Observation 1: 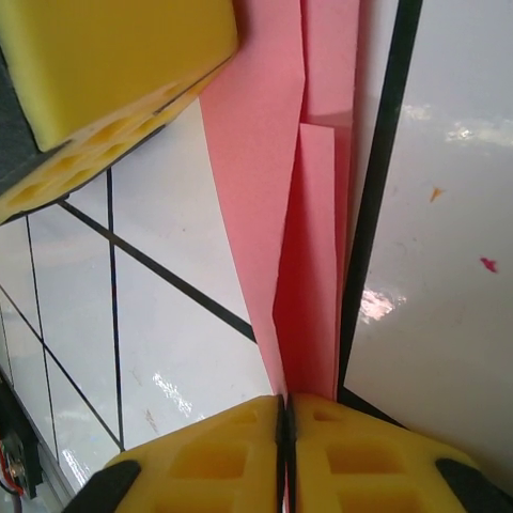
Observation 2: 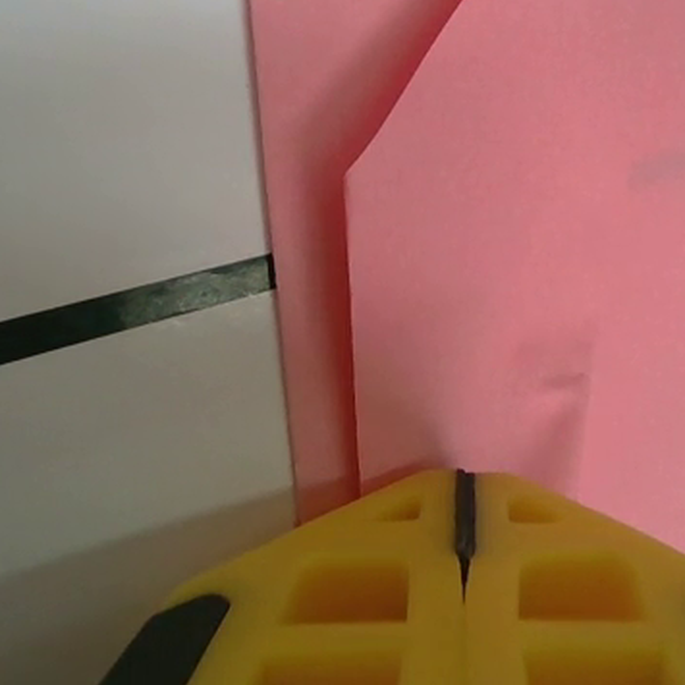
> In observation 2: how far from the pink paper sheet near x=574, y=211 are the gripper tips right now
1.7 inches.
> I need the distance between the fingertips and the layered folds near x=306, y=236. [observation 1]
1.6 inches.
